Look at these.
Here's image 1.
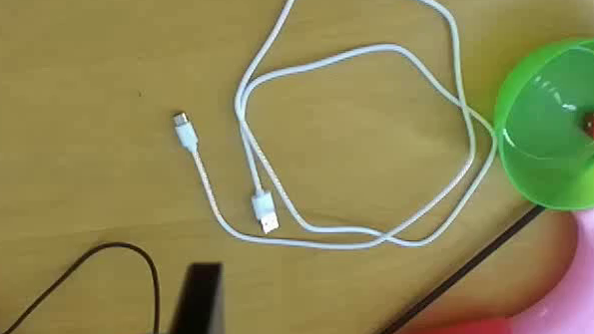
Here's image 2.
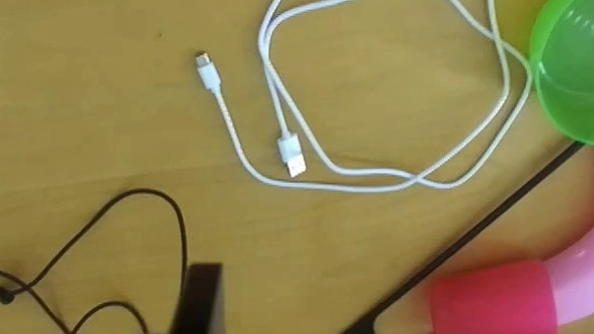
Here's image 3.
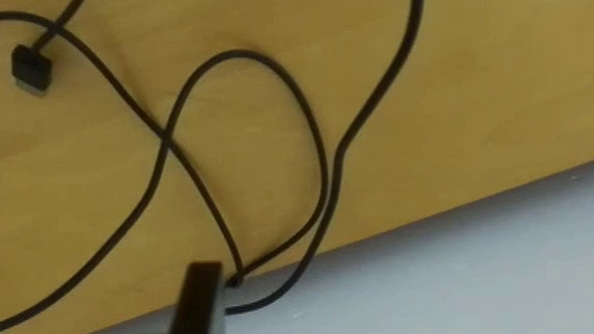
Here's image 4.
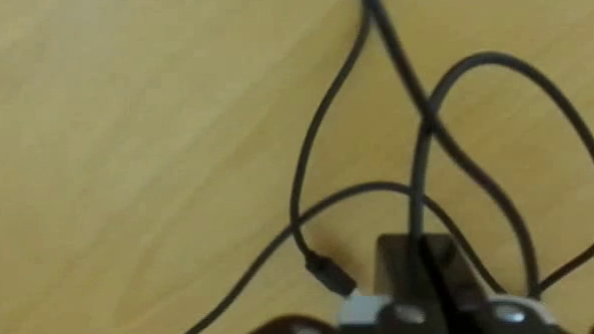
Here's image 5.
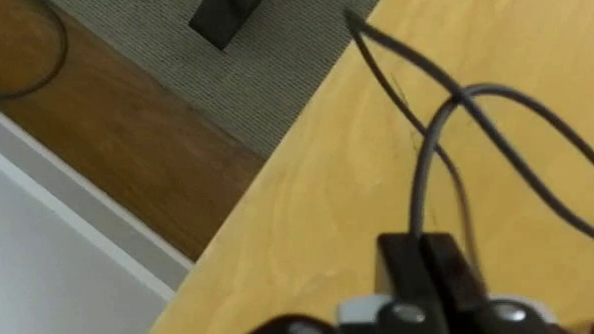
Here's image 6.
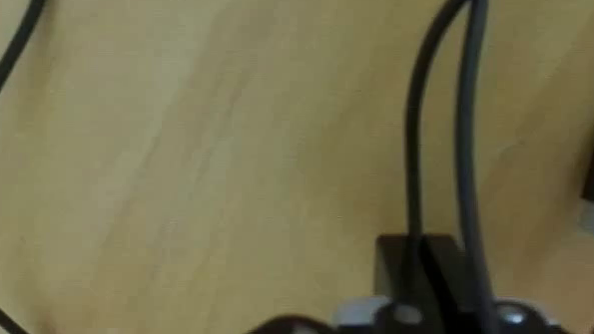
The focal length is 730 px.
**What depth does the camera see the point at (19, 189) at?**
7.5in

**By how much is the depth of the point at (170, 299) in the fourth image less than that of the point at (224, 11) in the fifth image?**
33.3in

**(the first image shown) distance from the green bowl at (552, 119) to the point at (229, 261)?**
10.1in

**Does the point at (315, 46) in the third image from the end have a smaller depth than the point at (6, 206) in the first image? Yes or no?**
yes

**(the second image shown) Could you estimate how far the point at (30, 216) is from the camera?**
20.6in

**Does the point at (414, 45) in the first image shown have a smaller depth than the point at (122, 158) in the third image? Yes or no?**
no

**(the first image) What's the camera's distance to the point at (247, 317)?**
22.5in

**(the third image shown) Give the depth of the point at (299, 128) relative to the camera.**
12.8in

